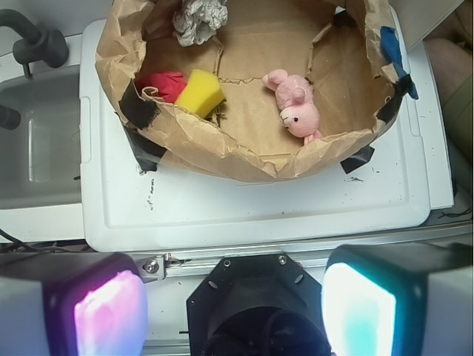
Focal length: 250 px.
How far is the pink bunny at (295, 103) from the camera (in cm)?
25.0
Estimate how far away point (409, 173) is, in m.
0.278
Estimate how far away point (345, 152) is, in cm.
16.5
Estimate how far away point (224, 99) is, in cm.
26.5
